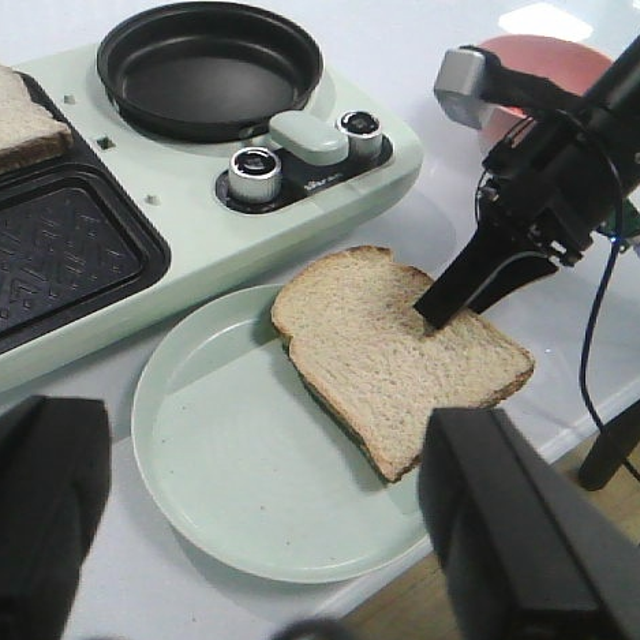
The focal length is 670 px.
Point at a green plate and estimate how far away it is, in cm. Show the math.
Location: (246, 464)
Edge pixels: (171, 332), (351, 576)
Apparent size = √((351 − 171)² + (576 − 332)²) = 303 px
Real size ≈ 16.8 cm
Distance from the camera = focal length × real size / apparent size = 670 × 16.8 / 303 = 37.1 cm
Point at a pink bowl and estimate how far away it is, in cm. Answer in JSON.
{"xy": [569, 64], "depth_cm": 57.8}
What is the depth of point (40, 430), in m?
0.102
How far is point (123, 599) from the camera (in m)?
0.324
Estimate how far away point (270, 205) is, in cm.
42.4
